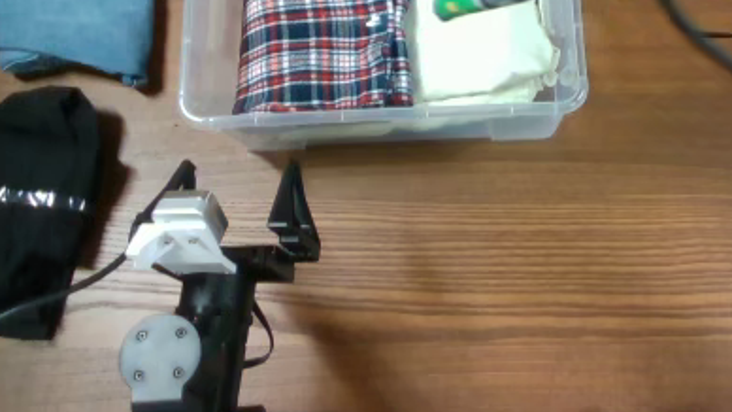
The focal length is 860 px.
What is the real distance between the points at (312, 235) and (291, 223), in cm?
5.0
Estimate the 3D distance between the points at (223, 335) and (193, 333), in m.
0.077
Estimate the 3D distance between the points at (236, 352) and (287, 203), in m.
0.123
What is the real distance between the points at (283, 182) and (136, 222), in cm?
12.3
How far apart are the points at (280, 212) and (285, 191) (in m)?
0.023
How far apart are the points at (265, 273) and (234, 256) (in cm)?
3.7
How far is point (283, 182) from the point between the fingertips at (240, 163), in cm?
5.9
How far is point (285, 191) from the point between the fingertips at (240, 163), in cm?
6.9
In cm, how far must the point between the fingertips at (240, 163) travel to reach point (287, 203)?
8.1
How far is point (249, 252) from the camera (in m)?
0.687
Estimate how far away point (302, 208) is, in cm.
73.9
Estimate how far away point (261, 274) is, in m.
0.715
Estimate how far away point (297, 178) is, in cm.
74.1
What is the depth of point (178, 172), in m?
0.743
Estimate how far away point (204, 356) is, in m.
0.597
